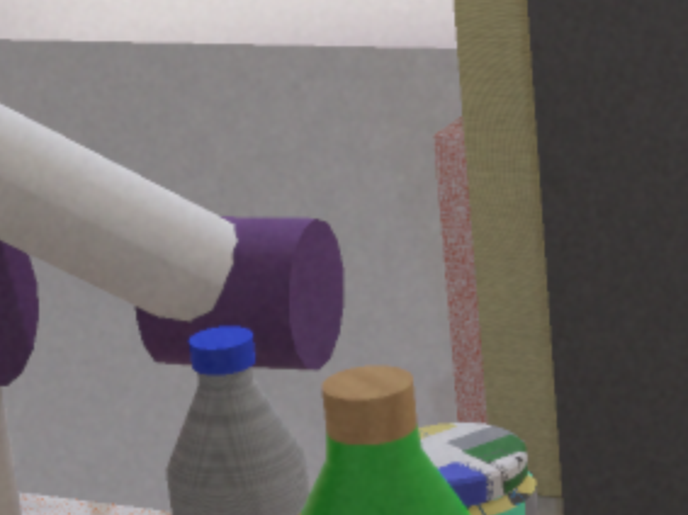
The z-distance from the camera to the spot at pixel (188, 499) is 1.15 m.
Seen from the camera, the spot at pixel (15, 244) lies at a depth of 1.22 m.
The actual distance between the spot at pixel (32, 219) and the spot at pixel (188, 499) is close to 0.16 m.
The straight-line distance between the spot at pixel (71, 197) and the spot at pixel (15, 244) is 0.04 m.
The estimated depth of the spot at pixel (290, 222) from the camera is 1.27 m.
